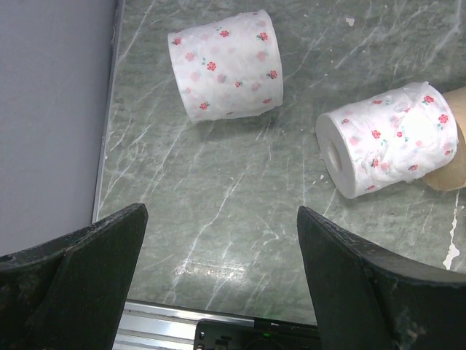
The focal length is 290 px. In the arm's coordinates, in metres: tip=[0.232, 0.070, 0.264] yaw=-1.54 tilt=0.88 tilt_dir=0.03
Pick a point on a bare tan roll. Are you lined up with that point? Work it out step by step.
Bare tan roll: at (448, 178)
Going straight down, the gripper lands at: (237, 192)
Gap right in the picture ≈ 0.250 m
Gap up in the picture ≈ 0.018 m
Picture right, in the arm's axes = (cos(yaw), sin(yaw)) = (cos(-1.54), sin(-1.54)) = (0.031, -1.000)
Picture up, in the arm's axes = (-sin(yaw), cos(yaw)) = (1.000, 0.031)
Move = gap right × picture right + gap up × picture up = 0.250 × (0.031, -1.000) + 0.018 × (1.000, 0.031) = (0.026, -0.249) m
Target = tip + move = (0.232, 0.070) + (0.026, -0.249) = (0.258, -0.179) m
Distance to move = √(0.026² + (-0.249)²) = 0.250 m
Lined up (within 0.02 m)? 0.250 ≥ 0.02, so no
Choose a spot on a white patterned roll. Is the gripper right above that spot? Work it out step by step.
White patterned roll: at (226, 61)
Going straight down, the gripper lands at: (237, 192)
Gap right in the picture ≈ -0.011 m
Gap up in the picture ≈ 0.142 m
Picture right, in the arm's axes = (cos(yaw), sin(yaw)) = (cos(-1.54), sin(-1.54)) = (0.031, -1.000)
Picture up, in the arm's axes = (-sin(yaw), cos(yaw)) = (1.000, 0.031)
Move = gap right × picture right + gap up × picture up = -0.011 × (0.031, -1.000) + 0.142 × (1.000, 0.031) = (0.142, 0.015) m
Target = tip + move = (0.232, 0.070) + (0.142, 0.015) = (0.374, 0.085) m
Distance to move = √(0.142² + 0.015²) = 0.143 m
Lined up (within 0.02 m)? 0.143 ≥ 0.02, so no
